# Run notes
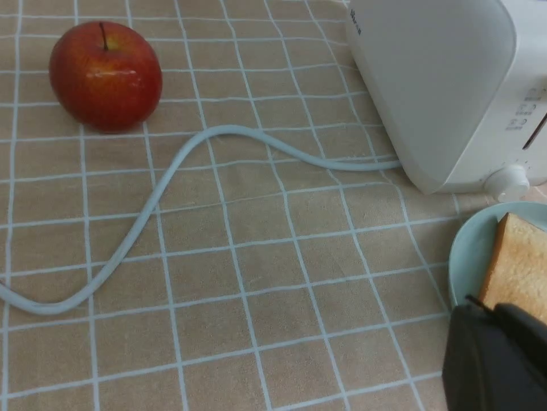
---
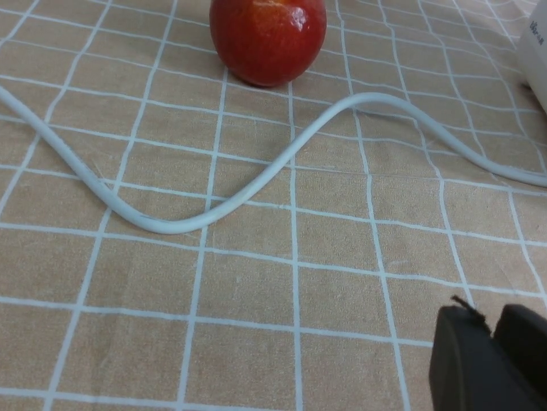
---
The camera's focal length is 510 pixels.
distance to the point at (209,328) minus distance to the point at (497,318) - 12.2 cm
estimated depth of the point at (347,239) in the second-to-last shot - 39.9 cm
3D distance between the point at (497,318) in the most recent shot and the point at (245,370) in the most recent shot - 13.5 cm
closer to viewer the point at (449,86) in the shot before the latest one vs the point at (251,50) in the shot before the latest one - the point at (449,86) in the shot before the latest one
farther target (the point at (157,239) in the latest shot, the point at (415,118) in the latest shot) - the point at (415,118) in the latest shot
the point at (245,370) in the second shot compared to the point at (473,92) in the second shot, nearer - the point at (245,370) in the second shot
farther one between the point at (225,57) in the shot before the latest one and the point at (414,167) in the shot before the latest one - the point at (225,57) in the shot before the latest one
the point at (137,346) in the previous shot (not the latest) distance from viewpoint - 32.1 cm
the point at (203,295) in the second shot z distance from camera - 24.1 cm
